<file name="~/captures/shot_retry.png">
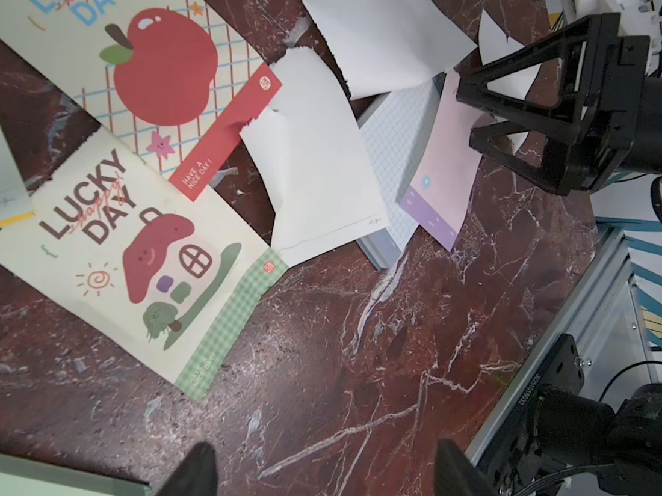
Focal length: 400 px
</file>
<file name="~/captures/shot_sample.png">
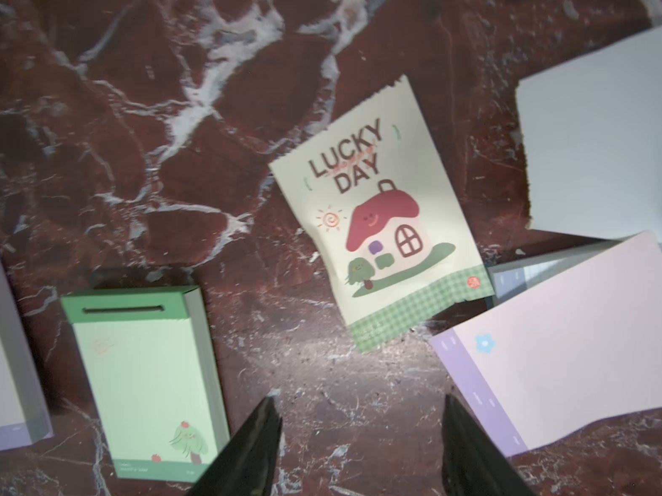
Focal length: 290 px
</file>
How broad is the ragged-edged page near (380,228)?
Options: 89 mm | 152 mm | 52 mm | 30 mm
89 mm

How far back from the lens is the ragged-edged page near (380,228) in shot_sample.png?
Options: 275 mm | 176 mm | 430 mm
176 mm

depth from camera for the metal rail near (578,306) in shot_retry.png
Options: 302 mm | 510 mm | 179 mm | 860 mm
510 mm

